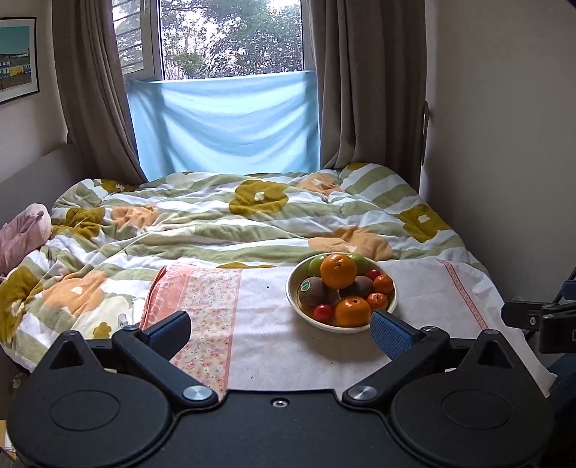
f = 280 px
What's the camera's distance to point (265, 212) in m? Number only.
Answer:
1.11
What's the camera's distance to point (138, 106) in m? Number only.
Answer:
1.44
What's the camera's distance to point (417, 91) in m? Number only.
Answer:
1.30
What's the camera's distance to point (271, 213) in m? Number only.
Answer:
1.10
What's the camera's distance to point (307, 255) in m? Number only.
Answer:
0.89
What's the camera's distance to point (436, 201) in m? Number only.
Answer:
1.40
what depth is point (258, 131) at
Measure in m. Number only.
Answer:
1.61
